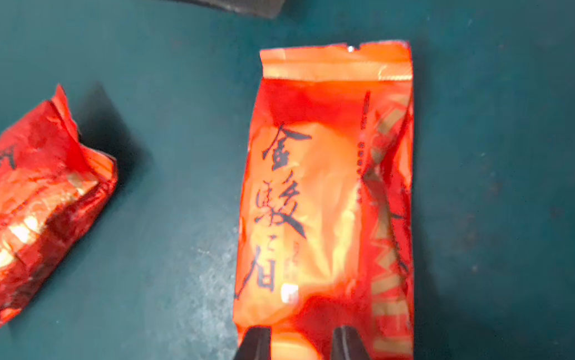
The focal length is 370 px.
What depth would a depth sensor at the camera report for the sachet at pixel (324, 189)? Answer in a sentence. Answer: The estimated depth of the sachet at pixel (324, 189) from the camera is 0.100 m.
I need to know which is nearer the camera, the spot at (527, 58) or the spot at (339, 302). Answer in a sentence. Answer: Of the spot at (339, 302) and the spot at (527, 58), the one nearer the lens is the spot at (339, 302).
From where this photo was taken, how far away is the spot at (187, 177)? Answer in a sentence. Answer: The spot at (187, 177) lies at roughly 0.161 m from the camera.
